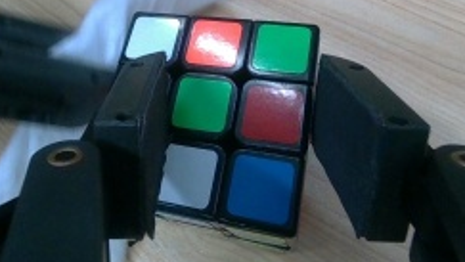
Q: How wide should I open the fingers to get around the cube? Roughly is fine. Tell me briefly.
A: Approximately 14mm.
